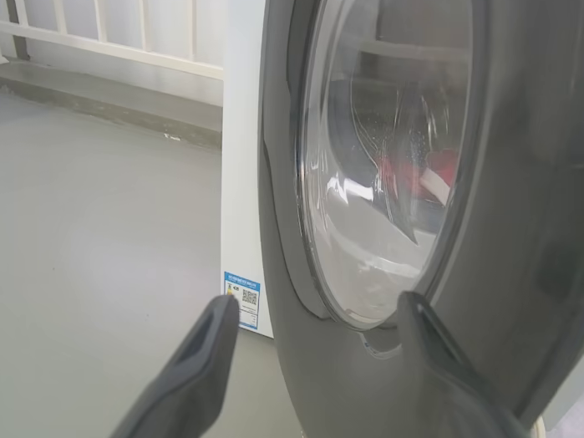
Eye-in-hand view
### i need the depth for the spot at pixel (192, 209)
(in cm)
115.3

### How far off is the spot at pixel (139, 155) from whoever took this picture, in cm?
140.6

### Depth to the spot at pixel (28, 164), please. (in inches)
50.9

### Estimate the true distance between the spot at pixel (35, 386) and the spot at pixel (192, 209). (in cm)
61.1

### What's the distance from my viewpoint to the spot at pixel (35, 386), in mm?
630

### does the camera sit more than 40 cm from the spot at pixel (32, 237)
yes

